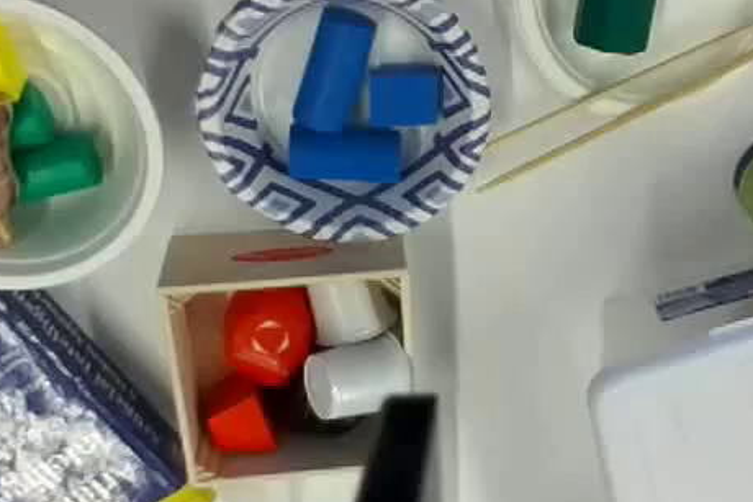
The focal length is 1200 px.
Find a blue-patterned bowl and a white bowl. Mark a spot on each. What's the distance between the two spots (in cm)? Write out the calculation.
Blue-patterned bowl: at (324, 208), depth ≈ 65.6 cm
White bowl: at (77, 229), depth ≈ 63.6 cm
Difference across the image ≈ 12.8 cm
Depth difference = 65.6 - 63.6 = 2.0 cm
Distance = √(difference across the image² + depth difference²) = √(12.8² + 2.0²) = 13.0 cm
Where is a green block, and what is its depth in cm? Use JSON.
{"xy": [616, 0], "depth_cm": 63.1}
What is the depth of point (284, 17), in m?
0.615
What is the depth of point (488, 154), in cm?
69.4
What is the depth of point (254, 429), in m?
0.739
